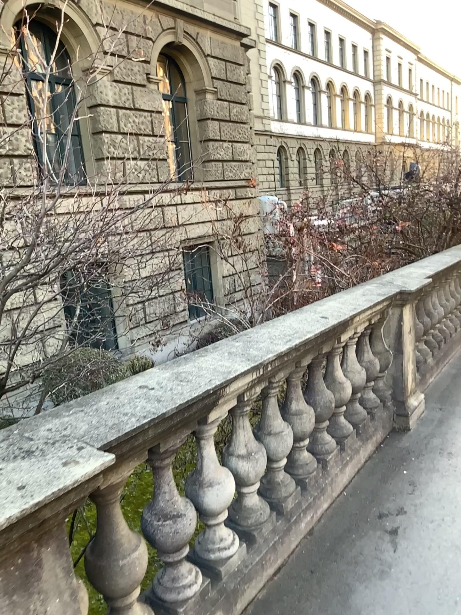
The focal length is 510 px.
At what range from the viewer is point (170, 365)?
196cm

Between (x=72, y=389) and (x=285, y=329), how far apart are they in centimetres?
101

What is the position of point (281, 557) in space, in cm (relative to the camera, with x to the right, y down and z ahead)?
(24, 117, 233)

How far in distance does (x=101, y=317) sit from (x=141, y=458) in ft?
2.60

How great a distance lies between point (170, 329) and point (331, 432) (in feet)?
3.61

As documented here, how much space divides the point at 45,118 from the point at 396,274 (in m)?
2.65

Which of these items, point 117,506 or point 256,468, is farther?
point 256,468

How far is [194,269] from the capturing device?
4562 mm

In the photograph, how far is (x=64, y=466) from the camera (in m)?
1.21

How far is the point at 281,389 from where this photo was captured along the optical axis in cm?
242

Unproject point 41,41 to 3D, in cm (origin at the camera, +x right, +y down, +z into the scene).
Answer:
(-56, -78, 152)

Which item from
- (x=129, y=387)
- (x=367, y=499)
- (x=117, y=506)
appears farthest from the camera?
(x=367, y=499)

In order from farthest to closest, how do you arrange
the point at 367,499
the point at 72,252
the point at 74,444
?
the point at 367,499
the point at 72,252
the point at 74,444

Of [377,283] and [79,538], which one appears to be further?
[377,283]

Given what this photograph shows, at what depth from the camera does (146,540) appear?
181 cm

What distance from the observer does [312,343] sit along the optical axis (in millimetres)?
2475

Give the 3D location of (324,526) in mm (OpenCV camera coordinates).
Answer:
(489, 1164, 2633)

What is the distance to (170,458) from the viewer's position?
1.86 metres

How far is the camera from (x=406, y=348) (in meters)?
3.71

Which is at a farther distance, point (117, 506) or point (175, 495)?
point (175, 495)

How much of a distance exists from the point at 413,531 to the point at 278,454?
2.61 ft

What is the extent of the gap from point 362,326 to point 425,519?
115cm

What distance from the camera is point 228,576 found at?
6.74ft
